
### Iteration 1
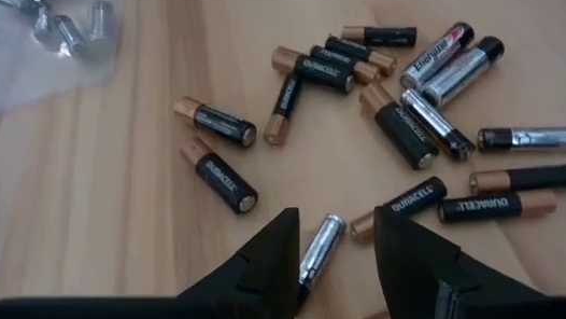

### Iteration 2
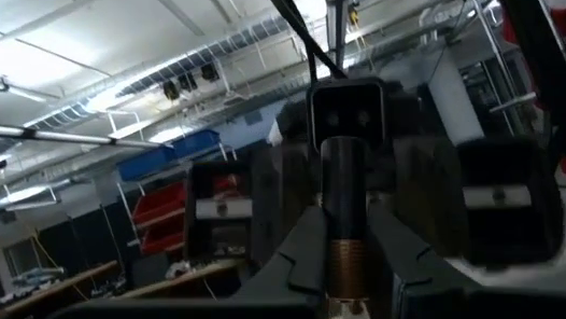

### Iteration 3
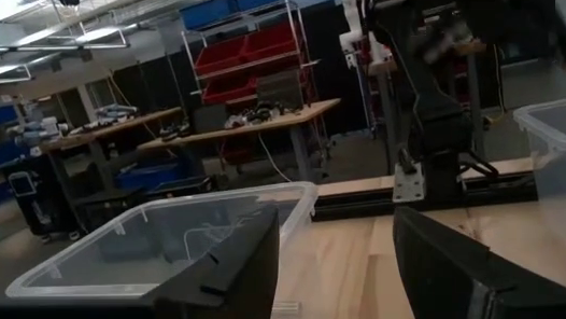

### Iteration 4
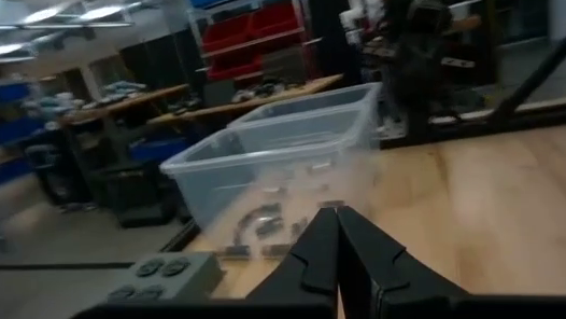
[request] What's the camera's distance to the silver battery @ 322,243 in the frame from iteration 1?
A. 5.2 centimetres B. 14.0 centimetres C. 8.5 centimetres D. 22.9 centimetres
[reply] B
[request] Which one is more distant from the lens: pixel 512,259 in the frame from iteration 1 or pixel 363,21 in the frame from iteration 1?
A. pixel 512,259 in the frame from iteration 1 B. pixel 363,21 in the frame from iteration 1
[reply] B
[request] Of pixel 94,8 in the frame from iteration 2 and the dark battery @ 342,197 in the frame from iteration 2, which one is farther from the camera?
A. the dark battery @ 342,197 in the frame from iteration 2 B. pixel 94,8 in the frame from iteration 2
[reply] B
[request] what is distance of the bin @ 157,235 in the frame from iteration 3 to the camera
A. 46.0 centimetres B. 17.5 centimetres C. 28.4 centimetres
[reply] A
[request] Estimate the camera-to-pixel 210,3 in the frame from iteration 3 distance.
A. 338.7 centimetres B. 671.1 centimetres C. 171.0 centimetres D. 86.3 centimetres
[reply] A
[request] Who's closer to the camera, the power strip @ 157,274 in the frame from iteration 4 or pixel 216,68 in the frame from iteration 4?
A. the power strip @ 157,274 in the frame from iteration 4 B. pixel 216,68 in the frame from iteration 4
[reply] A
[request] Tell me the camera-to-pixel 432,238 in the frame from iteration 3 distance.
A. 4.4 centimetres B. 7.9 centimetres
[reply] B
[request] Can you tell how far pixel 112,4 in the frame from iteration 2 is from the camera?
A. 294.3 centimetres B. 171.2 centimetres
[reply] A
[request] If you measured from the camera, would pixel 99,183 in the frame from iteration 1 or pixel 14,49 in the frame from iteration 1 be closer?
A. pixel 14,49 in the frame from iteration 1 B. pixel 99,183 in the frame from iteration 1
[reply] B
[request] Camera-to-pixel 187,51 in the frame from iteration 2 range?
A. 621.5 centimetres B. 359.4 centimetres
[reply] B
